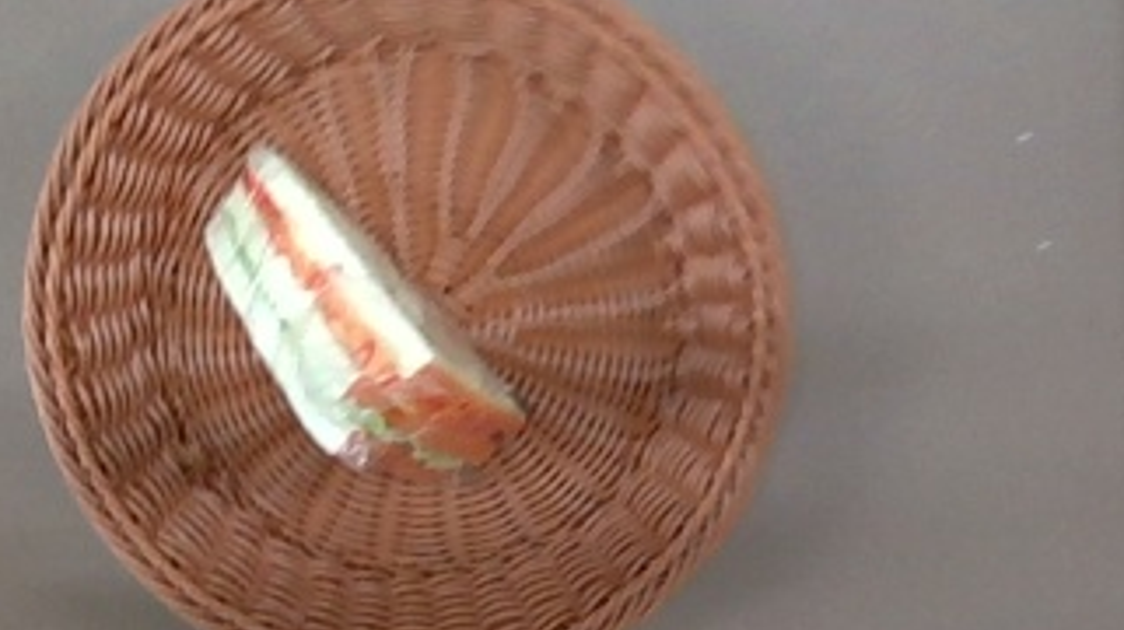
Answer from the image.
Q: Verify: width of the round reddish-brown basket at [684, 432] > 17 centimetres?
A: yes
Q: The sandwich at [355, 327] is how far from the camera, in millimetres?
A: 466 millimetres
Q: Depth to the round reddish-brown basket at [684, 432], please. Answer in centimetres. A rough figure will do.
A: 56 centimetres
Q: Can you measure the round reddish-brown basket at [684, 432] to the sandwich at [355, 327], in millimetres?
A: 156 millimetres
